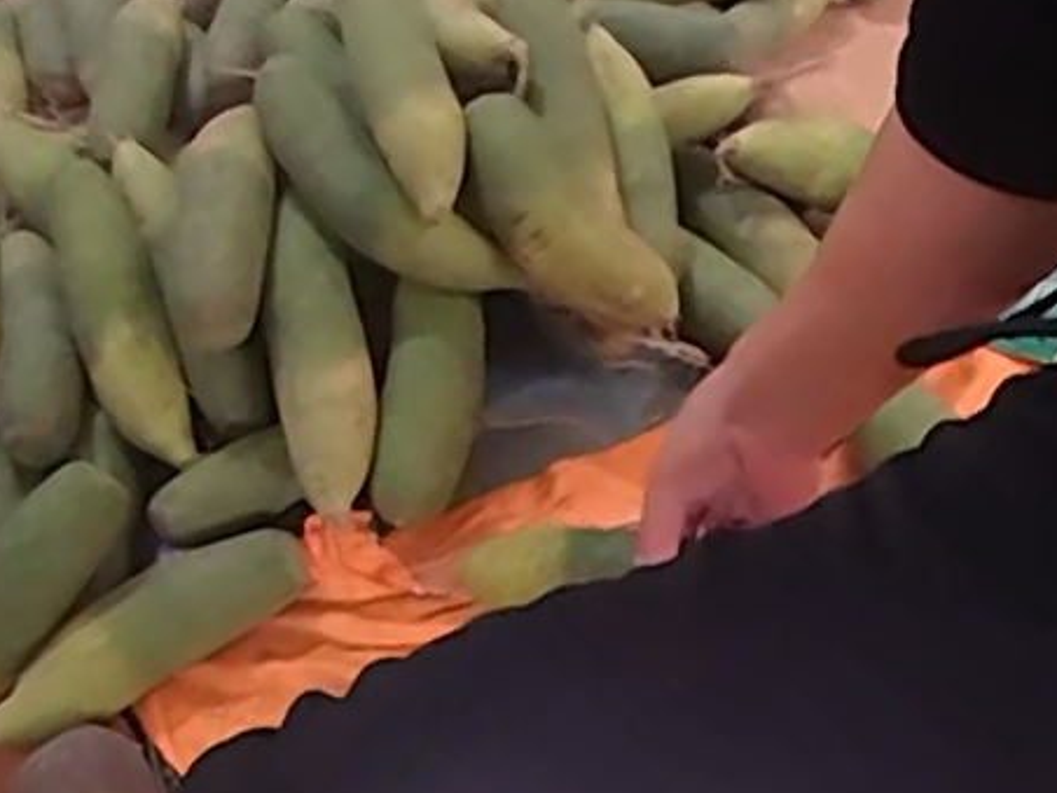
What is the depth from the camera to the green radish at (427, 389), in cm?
80.2
